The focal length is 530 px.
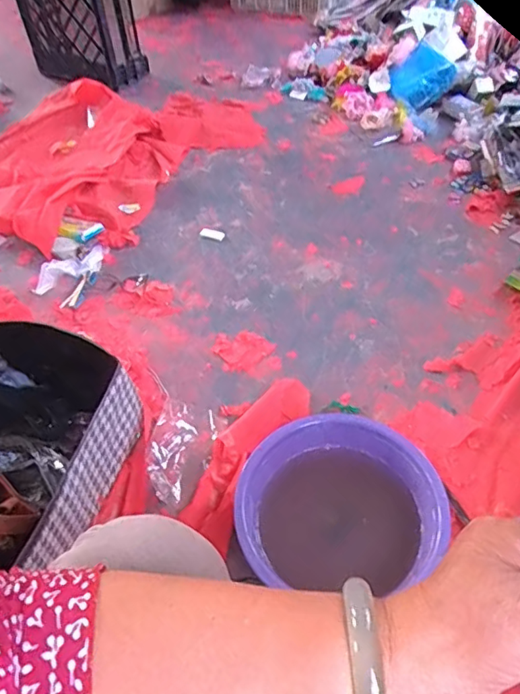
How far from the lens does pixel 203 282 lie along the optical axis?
3.992 ft

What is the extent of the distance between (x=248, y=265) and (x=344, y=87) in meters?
0.869

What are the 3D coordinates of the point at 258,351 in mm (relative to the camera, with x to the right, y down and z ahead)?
(-2, 9, 1084)

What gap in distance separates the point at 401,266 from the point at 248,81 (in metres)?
1.059

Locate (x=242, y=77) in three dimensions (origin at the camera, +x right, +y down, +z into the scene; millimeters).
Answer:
(-62, -967, 1909)

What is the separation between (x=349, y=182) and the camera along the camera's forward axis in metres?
1.469

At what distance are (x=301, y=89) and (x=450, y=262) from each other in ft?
3.086

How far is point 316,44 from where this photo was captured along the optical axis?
2.008 meters

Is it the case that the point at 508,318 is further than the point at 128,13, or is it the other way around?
the point at 128,13

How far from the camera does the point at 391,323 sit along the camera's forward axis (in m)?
1.107

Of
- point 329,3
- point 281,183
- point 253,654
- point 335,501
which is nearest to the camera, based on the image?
point 253,654

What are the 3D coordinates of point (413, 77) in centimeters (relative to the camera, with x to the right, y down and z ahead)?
(48.0, -84.6, 167.0)

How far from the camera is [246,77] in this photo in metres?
1.904

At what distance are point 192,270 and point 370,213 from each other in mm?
490

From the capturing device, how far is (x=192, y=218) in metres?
1.394

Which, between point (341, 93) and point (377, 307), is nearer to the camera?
point (377, 307)

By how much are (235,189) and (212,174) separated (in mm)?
103

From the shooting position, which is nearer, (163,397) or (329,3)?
(163,397)

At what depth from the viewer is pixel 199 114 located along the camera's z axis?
64.77 inches

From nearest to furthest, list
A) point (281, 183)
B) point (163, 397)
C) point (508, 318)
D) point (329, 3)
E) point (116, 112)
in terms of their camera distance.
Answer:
point (163, 397), point (508, 318), point (281, 183), point (116, 112), point (329, 3)

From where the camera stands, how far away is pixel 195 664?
0.243m

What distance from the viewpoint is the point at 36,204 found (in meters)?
1.298

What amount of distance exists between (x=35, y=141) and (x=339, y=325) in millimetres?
1202
